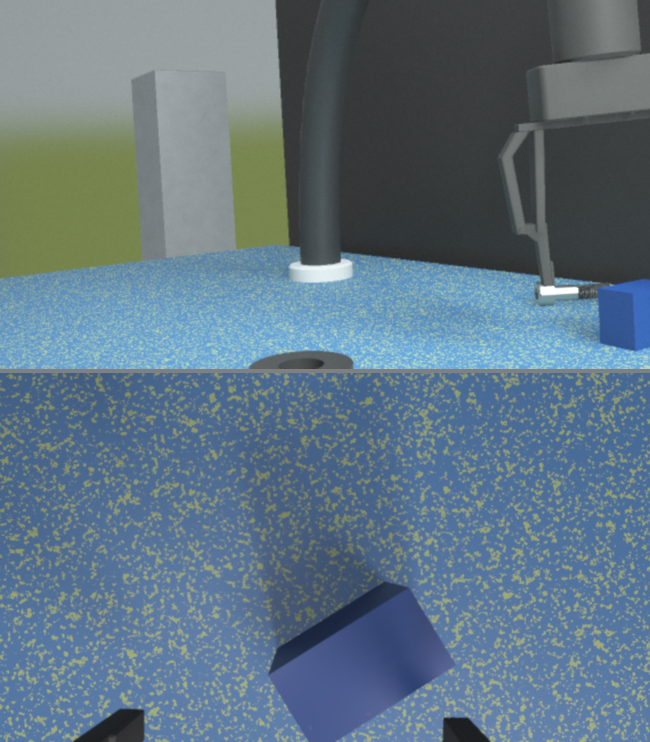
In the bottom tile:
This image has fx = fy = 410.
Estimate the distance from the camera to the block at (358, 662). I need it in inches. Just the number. 5.6
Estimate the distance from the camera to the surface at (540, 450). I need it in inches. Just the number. 7.5
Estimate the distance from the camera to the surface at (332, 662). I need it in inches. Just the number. 5.6
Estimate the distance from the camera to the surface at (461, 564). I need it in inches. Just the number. 7.5
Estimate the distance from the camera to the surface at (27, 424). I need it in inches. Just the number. 7.2
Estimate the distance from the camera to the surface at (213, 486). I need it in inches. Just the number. 7.3
